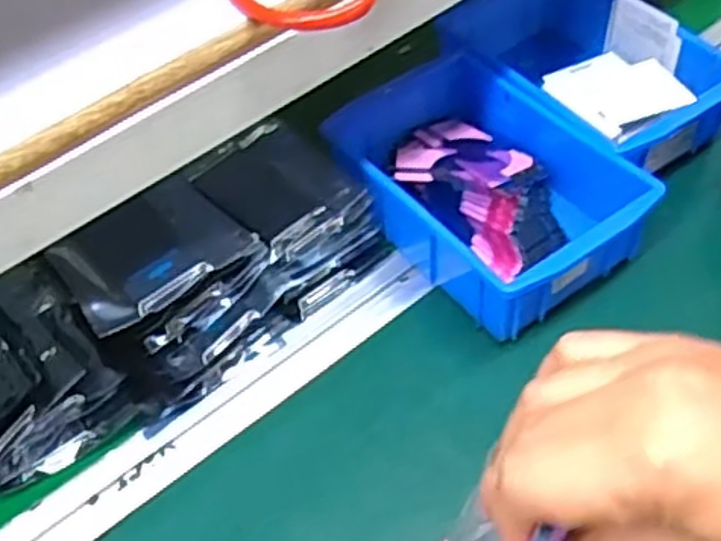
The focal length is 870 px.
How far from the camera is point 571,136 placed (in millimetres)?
587

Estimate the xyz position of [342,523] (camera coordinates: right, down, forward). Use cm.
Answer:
(-1.0, 14.3, 48.7)

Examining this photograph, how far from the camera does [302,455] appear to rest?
20.29 inches

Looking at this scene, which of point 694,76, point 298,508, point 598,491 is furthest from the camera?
point 694,76

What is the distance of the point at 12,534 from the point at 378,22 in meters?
0.35

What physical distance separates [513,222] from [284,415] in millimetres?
198

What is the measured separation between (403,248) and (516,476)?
0.34 meters

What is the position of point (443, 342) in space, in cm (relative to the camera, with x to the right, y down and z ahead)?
(5.2, 4.6, 54.8)

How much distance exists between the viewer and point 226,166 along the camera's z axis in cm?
57.9

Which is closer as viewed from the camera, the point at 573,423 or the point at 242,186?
the point at 573,423

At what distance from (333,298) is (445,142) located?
5.70 inches

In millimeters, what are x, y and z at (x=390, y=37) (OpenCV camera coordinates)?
(16, -125, 469)

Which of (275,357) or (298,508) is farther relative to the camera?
(275,357)

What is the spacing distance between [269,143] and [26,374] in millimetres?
219

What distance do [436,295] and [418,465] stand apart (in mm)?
123

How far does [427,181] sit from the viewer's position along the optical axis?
0.60 m

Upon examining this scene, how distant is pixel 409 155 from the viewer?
0.62 meters

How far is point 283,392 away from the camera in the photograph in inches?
21.54

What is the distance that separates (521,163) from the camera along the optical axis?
606 millimetres

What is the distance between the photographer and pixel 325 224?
559 millimetres

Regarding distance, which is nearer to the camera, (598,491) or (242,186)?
(598,491)

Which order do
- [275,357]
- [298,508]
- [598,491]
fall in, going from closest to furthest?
[598,491]
[298,508]
[275,357]

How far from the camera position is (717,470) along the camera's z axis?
0.785 ft
